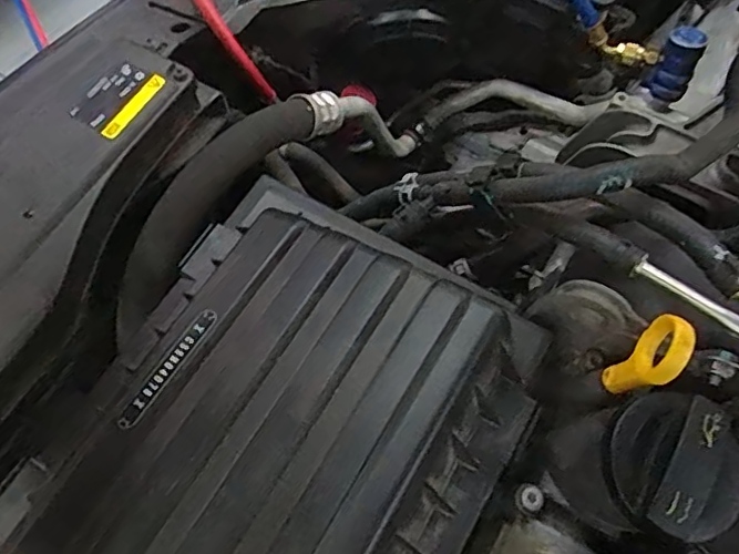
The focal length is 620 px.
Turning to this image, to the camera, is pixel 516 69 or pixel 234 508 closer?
pixel 234 508

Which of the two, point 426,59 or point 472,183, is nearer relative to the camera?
point 472,183

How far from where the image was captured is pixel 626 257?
318mm

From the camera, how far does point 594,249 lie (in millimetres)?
328

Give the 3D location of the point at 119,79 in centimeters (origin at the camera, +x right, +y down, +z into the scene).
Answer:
(-16.3, -12.9, 40.3)

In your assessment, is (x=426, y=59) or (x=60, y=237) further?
(x=426, y=59)

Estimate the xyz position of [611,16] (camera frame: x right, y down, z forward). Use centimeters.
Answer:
(18.3, -19.8, 47.0)

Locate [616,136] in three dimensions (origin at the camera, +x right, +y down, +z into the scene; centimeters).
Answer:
(19.0, -10.8, 47.6)

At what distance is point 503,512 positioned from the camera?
1.099ft

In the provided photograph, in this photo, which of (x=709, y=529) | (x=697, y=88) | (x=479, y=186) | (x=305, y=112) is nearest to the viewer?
(x=709, y=529)

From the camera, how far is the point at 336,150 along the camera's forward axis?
585 millimetres

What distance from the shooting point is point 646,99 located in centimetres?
49.8

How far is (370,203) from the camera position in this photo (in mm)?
433

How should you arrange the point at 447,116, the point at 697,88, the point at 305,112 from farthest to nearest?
1. the point at 447,116
2. the point at 697,88
3. the point at 305,112

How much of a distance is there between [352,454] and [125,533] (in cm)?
10.5

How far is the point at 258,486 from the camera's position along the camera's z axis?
0.28 meters

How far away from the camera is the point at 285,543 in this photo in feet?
0.88

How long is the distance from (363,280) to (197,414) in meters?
0.10

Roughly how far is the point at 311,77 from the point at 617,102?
0.25 metres

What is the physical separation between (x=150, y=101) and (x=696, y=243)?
1.089ft

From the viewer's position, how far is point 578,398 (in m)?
0.35

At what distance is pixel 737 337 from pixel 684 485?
0.08 m

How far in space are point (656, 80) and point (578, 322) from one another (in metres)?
0.26
